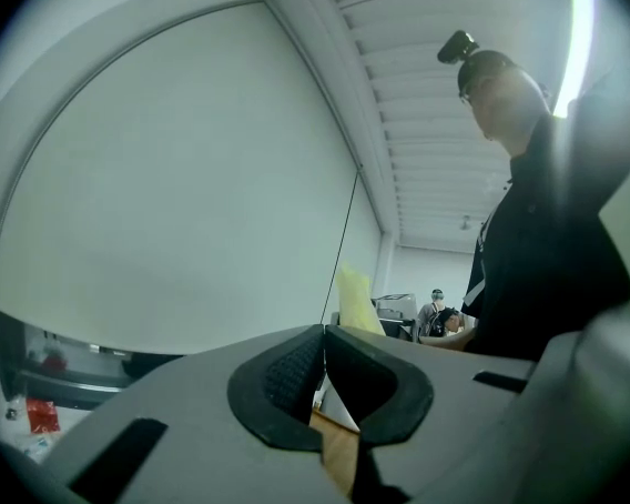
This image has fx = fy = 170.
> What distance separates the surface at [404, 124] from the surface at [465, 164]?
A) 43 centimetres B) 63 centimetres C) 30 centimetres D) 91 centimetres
D
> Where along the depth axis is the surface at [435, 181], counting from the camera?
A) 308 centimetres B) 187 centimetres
B
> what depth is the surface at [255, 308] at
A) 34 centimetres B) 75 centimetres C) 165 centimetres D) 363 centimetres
B
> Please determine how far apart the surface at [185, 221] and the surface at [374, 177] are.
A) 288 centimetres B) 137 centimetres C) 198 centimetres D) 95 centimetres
C
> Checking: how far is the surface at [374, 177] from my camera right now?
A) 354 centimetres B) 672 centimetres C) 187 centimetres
C
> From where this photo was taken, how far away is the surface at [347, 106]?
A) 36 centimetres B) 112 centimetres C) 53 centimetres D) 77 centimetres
B
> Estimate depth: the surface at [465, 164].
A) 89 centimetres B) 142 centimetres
B
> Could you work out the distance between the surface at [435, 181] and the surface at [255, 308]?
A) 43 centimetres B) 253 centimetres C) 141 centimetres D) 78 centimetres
B
